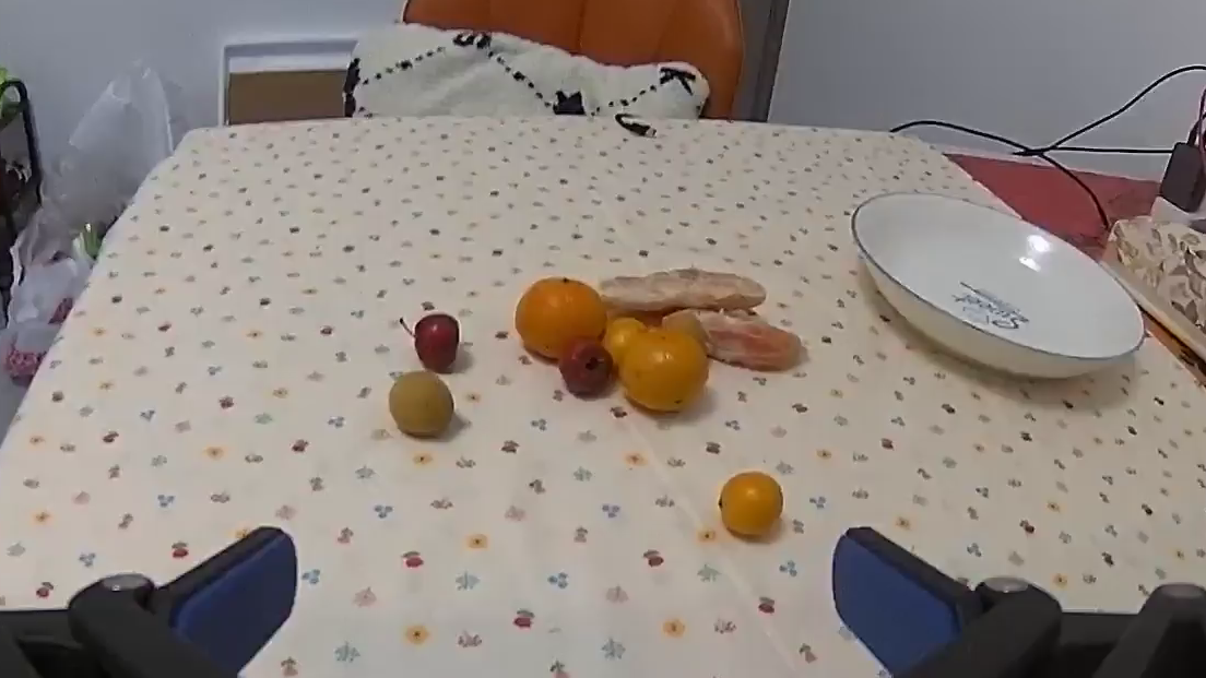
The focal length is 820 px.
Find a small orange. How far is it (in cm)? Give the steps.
Position in the image: (556, 309)
Endpoints: (518, 334), (598, 295)
Span in pixels = sqrt((598 - 518)**2 + (334 - 295)**2) = 89 px
Actual span ~ 4.3 cm
Depth = focal length * actual span / span in pixels = 820 * 4.3 / 89 = 39.6 cm
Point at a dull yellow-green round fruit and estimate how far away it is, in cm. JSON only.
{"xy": [423, 407], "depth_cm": 34.0}
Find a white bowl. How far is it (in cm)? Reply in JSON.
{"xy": [988, 285], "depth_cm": 51.4}
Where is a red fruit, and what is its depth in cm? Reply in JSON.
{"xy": [587, 368], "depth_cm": 37.6}
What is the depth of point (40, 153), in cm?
170.7
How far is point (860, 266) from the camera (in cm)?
52.7
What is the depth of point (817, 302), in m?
0.480
